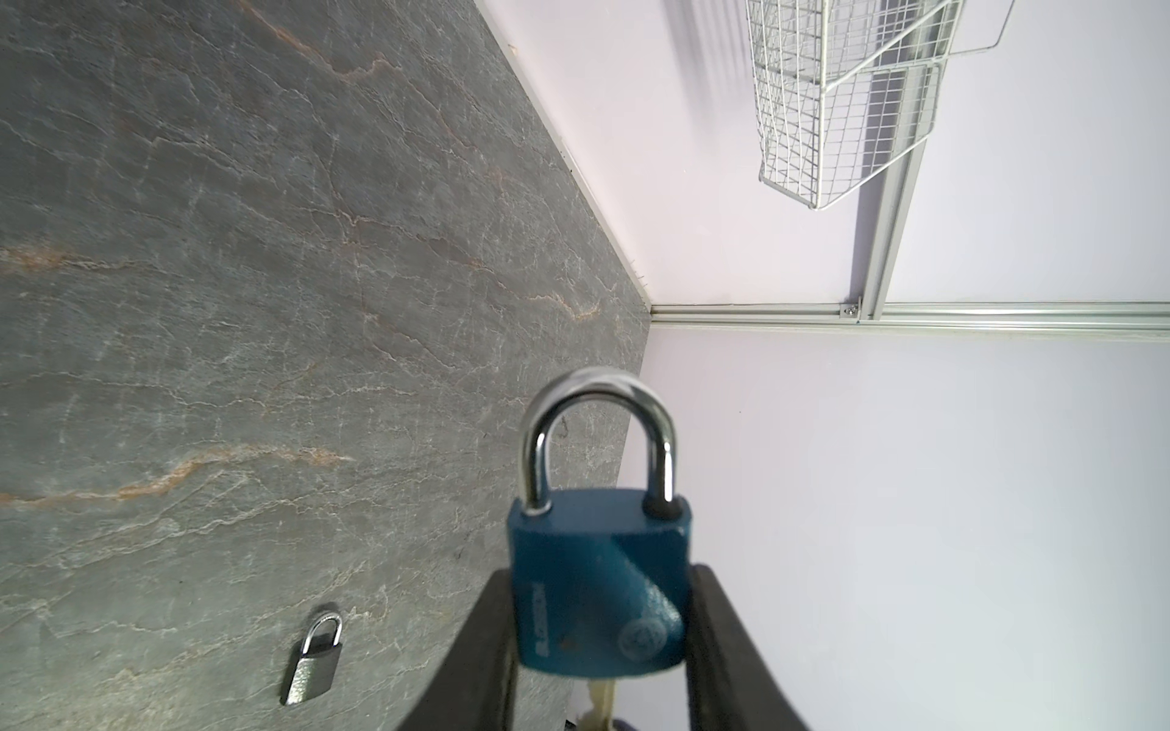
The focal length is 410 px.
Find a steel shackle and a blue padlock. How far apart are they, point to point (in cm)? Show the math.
Steel shackle: at (587, 384), depth ≈ 7.7 cm
Blue padlock: at (599, 544), depth ≈ 7.9 cm
Gap in the image plane ≈ 2.9 cm
Depth gap = 7.9 - 7.7 = 0.2 cm
Total distance = √(gap in the image plane² + depth gap²) = √(2.9² + 0.2²) = 2.9 cm
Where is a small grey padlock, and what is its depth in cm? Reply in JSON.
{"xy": [314, 668], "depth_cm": 28.8}
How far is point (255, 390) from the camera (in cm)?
25.9
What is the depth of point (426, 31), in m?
0.353
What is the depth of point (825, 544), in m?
0.641
